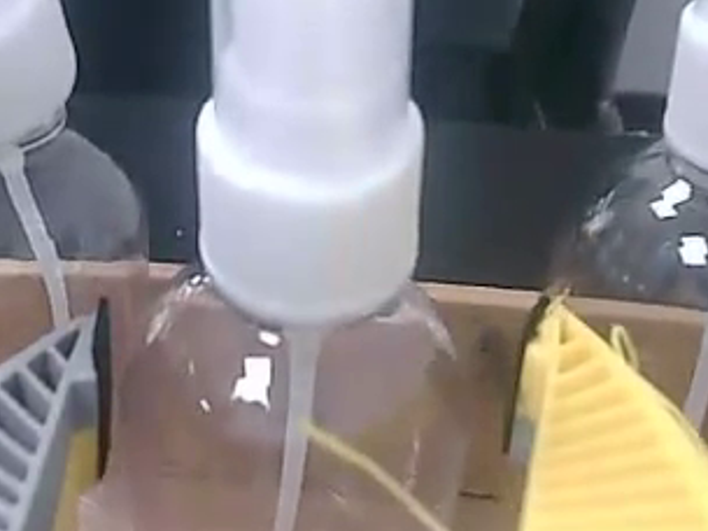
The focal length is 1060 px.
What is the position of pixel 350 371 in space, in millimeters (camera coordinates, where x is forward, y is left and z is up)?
(112, 0, -11)

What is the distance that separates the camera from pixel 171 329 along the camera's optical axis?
118mm

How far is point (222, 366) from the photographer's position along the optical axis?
0.371 feet

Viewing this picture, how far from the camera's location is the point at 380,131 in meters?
0.09

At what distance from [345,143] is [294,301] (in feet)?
0.06

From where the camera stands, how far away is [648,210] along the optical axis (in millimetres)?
143

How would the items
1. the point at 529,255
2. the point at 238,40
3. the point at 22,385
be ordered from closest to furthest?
the point at 238,40, the point at 22,385, the point at 529,255

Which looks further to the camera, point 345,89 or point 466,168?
point 466,168

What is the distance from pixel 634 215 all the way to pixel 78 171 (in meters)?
0.07

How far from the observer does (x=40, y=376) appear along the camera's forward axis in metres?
0.11

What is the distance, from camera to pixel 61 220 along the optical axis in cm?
13.4

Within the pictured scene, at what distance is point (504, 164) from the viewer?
0.34 meters

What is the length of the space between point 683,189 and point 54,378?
8.0cm

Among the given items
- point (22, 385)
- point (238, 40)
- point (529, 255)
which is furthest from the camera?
point (529, 255)

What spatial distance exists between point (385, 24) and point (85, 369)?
0.05 meters

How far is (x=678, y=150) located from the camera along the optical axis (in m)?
0.14

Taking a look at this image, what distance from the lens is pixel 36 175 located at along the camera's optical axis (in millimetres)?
129

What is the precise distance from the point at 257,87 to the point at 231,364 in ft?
0.12

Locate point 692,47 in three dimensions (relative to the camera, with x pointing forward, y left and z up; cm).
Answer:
(12.7, -3.9, 2.5)

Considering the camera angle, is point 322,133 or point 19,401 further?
point 19,401

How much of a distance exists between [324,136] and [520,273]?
21.1 cm

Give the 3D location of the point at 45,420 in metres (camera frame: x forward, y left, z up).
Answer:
(0.106, 0.031, -0.016)
